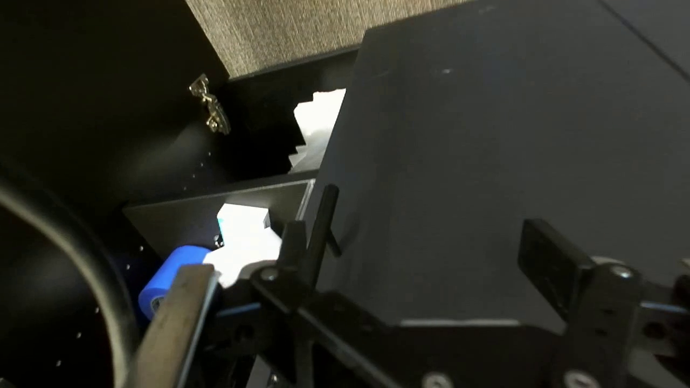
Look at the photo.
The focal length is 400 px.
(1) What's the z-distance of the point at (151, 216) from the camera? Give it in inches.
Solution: It's about 20.3 in away.
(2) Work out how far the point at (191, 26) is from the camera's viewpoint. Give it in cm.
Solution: That's 72.8 cm.
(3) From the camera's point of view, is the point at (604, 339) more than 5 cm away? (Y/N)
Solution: Y
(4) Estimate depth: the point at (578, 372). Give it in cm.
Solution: Looks like 7.1 cm.
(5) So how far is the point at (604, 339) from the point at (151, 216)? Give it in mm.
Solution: Straight line: 530 mm.
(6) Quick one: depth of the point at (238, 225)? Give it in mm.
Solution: Looks like 471 mm.
